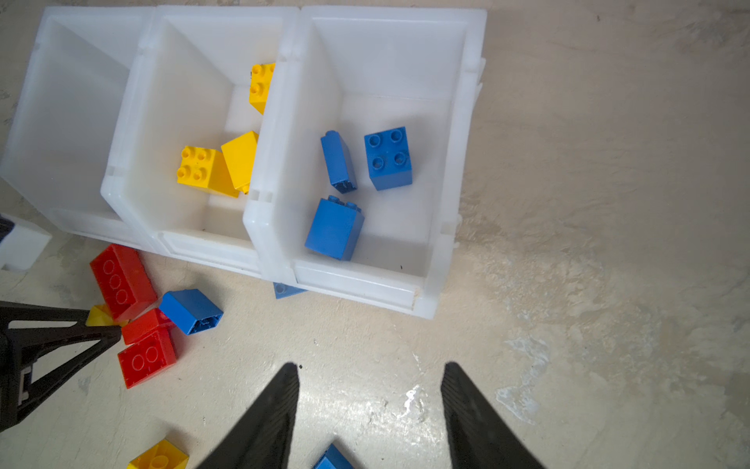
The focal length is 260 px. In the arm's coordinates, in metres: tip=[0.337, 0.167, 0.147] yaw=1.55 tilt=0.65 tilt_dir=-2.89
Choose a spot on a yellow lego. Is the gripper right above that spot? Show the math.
Yellow lego: pixel (204, 173)
Where the gripper would land: (399, 320)
Error right in the image ≈ -0.156 m
Error up in the image ≈ 0.115 m
Image right, in the arm's axes = (cos(yaw), sin(yaw)) = (cos(1.55), sin(1.55)) = (0.021, 1.000)
Image up, in the arm's axes = (-sin(yaw), cos(yaw)) = (-1.000, 0.021)
Move = error right × image right + error up × image up = -0.156 × (0.021, 1.000) + 0.115 × (-1.000, 0.021) = (-0.118, -0.154) m
New position = tip + move = (0.337, 0.167) + (-0.118, -0.154) = (0.219, 0.013) m
Length of the move = √((-0.118)² + (-0.154)²) = 0.194 m
Lined up (within 0.02 m)? 0.194 ≥ 0.02, so no
